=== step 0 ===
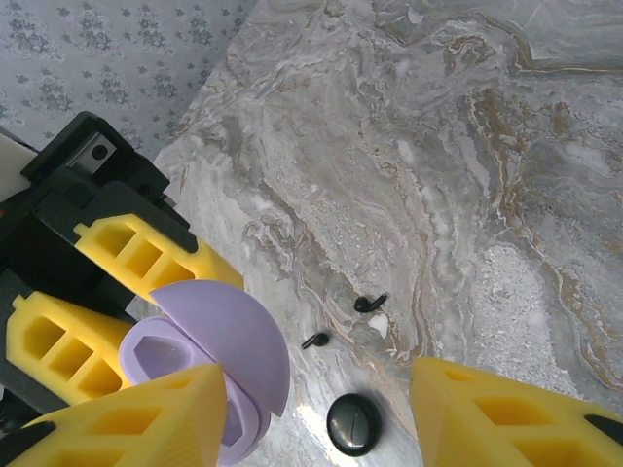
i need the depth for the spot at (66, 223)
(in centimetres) 12.8 centimeters
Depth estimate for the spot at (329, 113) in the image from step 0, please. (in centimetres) 47.6 centimeters
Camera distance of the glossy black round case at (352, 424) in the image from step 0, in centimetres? 31.5 centimeters
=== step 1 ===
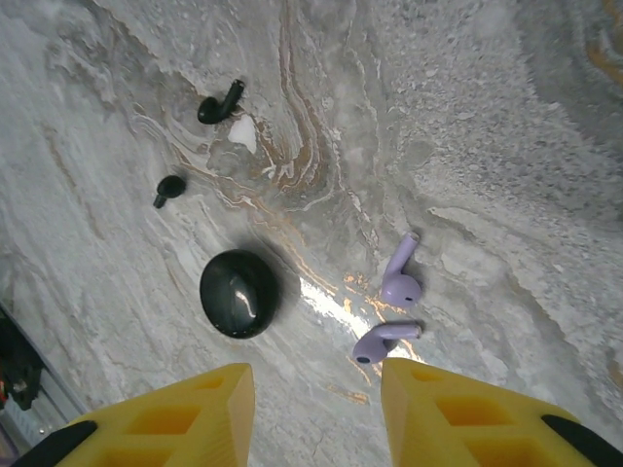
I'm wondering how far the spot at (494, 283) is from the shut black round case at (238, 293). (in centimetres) 12.1 centimeters
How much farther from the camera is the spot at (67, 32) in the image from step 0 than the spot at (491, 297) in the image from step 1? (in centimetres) 39.8 centimeters
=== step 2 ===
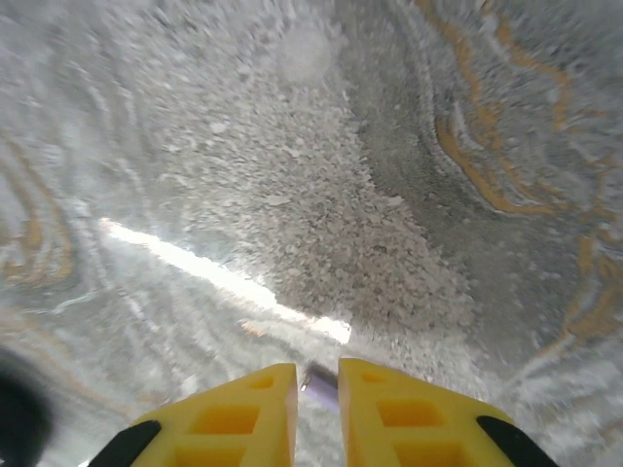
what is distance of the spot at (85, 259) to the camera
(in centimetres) 11.4 centimeters
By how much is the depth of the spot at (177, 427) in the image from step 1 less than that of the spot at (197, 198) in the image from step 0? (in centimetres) 50.0 centimeters
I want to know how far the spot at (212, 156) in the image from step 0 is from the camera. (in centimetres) 58.7 centimeters
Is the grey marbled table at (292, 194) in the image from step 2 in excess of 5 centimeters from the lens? yes
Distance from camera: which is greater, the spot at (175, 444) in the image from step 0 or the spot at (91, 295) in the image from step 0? the spot at (91, 295) in the image from step 0
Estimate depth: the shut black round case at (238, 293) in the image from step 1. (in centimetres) 19.7 centimeters
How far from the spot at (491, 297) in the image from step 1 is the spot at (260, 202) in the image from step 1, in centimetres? 12.3 centimeters
